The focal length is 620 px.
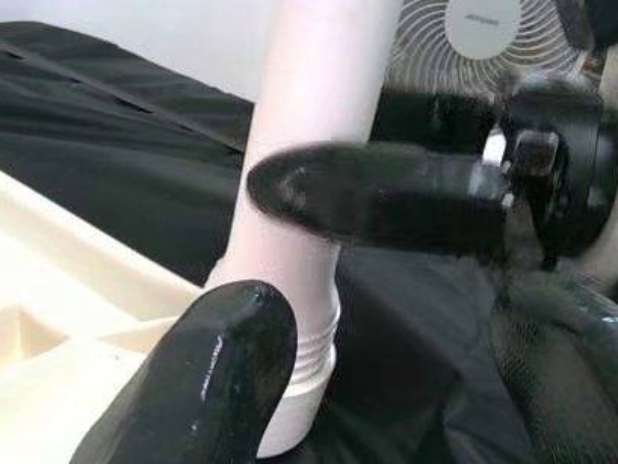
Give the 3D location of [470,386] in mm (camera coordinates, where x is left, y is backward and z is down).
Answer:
(-75, -277, 72)

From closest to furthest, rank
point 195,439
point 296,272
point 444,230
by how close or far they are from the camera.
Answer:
point 195,439 < point 444,230 < point 296,272

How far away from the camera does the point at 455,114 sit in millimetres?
199

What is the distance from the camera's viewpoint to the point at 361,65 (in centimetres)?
17.3

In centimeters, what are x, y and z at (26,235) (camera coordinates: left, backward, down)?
(11.8, -26.0, 0.2)

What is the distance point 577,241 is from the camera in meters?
0.164

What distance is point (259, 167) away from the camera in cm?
16.3

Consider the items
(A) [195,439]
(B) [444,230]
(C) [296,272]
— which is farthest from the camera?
(C) [296,272]

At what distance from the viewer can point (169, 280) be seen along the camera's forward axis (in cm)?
22.7

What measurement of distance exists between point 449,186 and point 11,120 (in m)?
0.412

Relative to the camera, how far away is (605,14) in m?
0.149

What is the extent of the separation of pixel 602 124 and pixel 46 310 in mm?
200

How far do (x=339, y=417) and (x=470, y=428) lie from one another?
58 mm

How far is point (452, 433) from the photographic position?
0.815 feet

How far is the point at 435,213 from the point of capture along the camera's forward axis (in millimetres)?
140

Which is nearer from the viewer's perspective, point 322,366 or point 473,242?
point 473,242

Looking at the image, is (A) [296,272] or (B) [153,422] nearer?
(B) [153,422]

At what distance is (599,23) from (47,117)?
426mm

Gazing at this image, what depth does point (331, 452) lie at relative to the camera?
0.230 meters

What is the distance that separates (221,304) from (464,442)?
0.632 ft

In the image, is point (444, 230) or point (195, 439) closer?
point (195, 439)

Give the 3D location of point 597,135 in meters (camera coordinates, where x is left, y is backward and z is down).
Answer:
(-0.076, -0.158, -0.025)

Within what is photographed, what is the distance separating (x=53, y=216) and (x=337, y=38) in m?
0.147
